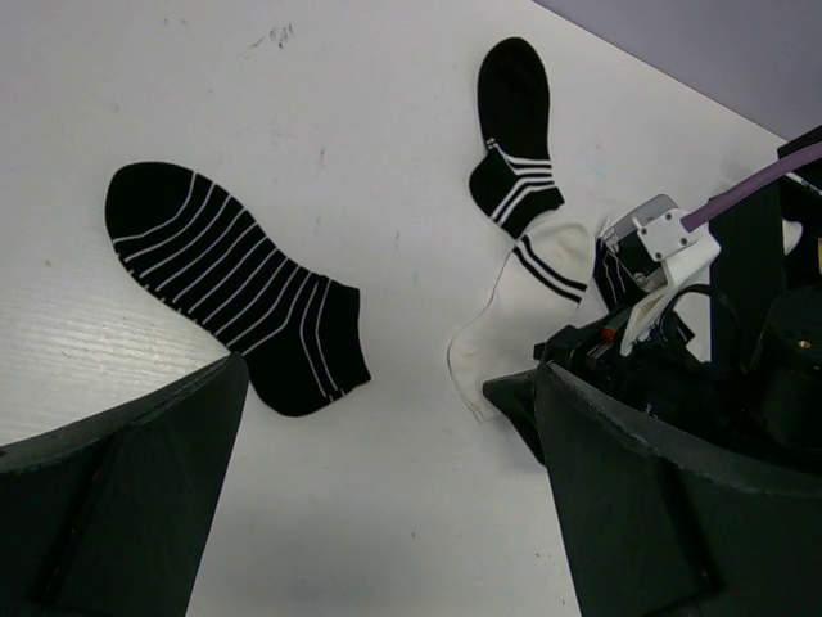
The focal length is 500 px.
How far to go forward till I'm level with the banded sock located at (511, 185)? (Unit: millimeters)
Approximately 296 mm.

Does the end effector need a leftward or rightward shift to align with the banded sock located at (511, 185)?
Right.

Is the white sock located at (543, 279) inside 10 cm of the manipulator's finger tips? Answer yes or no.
No.

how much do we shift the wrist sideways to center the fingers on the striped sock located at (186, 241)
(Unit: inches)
5.6 in left.

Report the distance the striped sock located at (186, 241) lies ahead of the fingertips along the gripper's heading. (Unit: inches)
Approximately 6.4 in.

